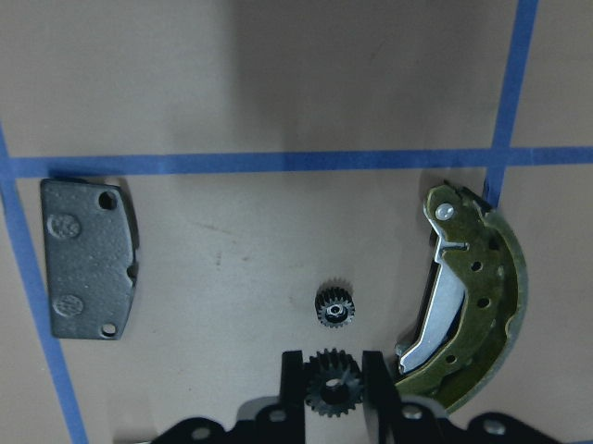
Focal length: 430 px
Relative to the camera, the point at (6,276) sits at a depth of 22.0 cm.
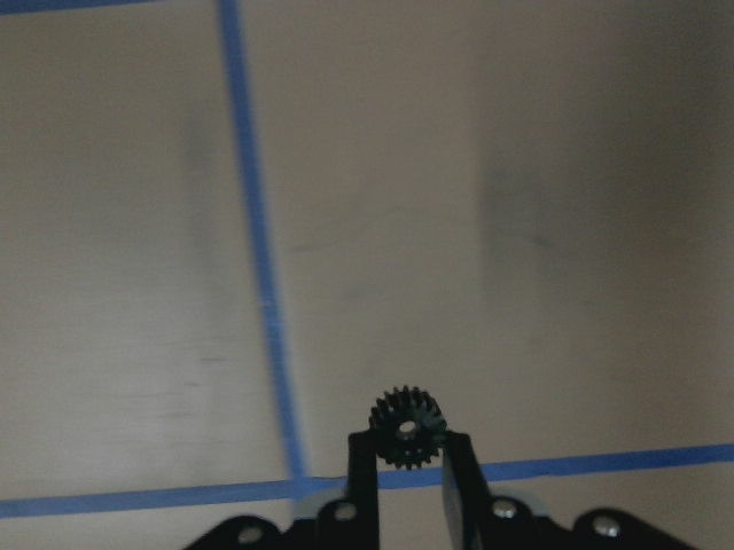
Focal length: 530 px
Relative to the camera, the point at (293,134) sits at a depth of 24.0 cm.
